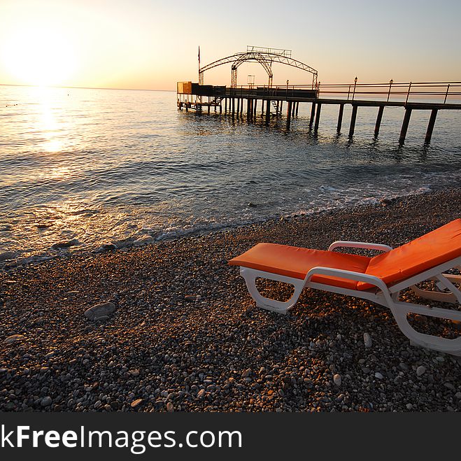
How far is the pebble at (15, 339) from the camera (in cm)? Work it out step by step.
Edges: (3, 342), (24, 336)
True span ≈ 24.8 cm
Apparent span = √((24 − 3)² + (342 − 336)²) = 22 px
Focal length ≈ 310 px
Distance = focal length × true span ÷ apparent span = 310 × 24.8 ÷ 22 = 349.5 cm
